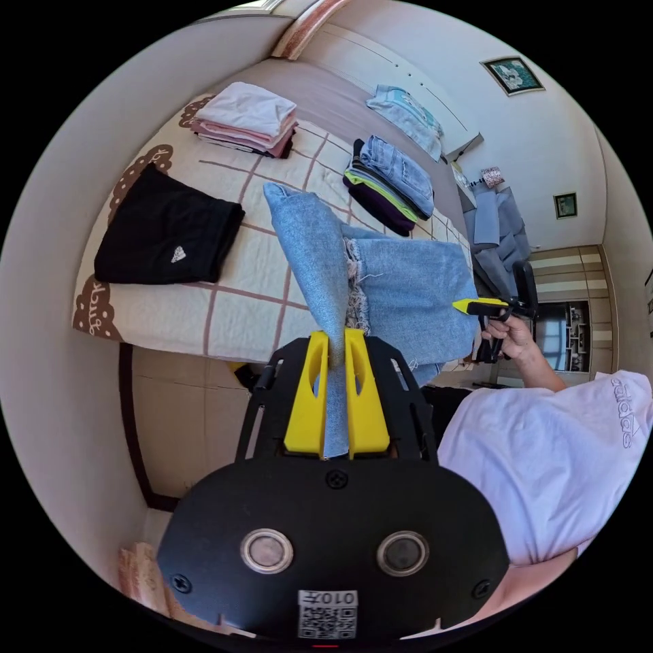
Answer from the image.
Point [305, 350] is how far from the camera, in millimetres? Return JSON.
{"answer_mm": 104}
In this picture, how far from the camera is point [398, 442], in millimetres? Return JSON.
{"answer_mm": 61}
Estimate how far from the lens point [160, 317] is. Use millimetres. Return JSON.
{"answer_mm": 287}
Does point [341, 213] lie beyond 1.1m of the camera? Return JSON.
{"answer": false}
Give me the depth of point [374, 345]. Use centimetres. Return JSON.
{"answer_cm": 10.7}
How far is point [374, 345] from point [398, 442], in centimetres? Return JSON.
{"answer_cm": 5.6}
